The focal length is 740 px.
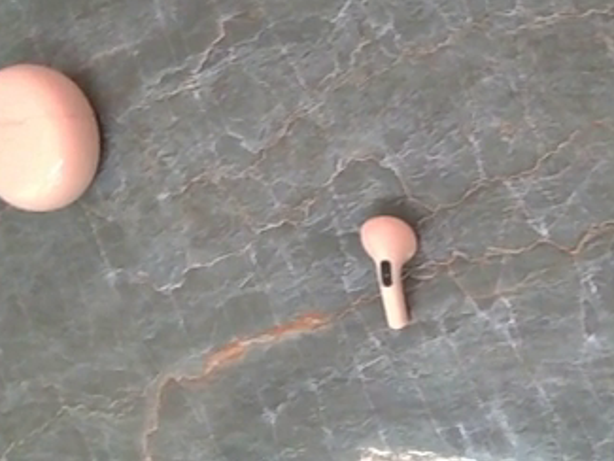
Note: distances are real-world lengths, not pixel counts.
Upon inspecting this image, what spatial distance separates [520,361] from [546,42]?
3.38 inches

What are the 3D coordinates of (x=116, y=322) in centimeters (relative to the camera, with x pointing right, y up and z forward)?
(-6.7, -3.3, 28.0)

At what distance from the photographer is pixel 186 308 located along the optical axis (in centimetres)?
26.1

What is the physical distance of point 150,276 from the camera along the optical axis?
0.879ft

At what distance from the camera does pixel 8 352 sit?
315mm

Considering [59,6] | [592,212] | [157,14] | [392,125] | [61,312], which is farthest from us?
[61,312]

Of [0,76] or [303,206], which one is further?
[0,76]

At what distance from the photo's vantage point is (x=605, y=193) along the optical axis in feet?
0.587

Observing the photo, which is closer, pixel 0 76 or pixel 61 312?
pixel 0 76

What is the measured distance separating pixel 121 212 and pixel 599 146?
6.54 inches

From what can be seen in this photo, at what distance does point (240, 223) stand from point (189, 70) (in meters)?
0.052

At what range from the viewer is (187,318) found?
26.1 cm

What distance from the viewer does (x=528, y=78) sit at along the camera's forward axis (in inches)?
7.33

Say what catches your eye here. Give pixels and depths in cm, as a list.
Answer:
- pink earbud (390,263): 20.0 cm
- shut pink case (34,135): 25.9 cm

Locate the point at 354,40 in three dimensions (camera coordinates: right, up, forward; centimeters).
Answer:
(1.4, 5.4, 21.3)

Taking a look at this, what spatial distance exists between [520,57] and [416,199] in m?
0.048

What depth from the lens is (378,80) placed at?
0.689 feet

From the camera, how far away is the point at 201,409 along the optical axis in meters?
0.264
